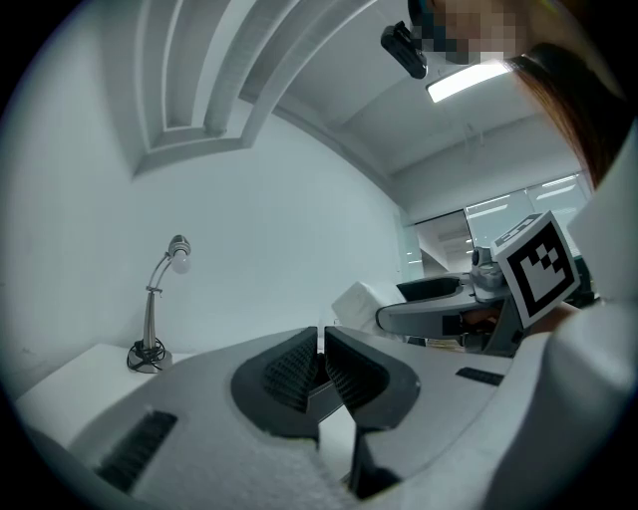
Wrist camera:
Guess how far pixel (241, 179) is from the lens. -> About 72.4 centimeters.
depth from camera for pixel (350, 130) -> About 197.8 centimeters.
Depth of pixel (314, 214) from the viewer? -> About 100.0 centimeters.
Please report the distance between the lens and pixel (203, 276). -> About 53.8 centimeters.
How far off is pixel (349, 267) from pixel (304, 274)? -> About 40.7 centimeters.
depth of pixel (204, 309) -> About 51.1 centimeters.
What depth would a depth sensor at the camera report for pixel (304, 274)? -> About 85.3 centimeters.
